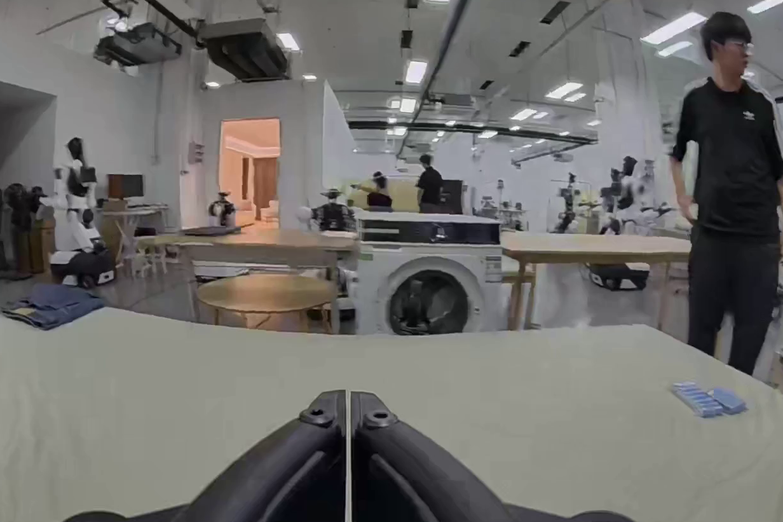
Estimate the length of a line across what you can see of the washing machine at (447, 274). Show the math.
Actual span ≈ 59.7 cm
Edges: (355, 272), (502, 276)
Apparent span = sqrt((502 - 355)^2 + (276 - 272)^2) = 147 px
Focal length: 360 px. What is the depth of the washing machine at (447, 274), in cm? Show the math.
Depth = focal length * actual span / apparent span = 360 * 59.7 / 147 = 146.2 cm
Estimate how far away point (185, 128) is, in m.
5.70
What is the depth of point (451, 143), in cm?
775.6
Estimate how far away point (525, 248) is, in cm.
141.2
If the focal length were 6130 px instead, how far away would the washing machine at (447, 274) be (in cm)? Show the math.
Depth = focal length * actual span / apparent span = 6130 * 59.7 / 147 = 2489.5 cm
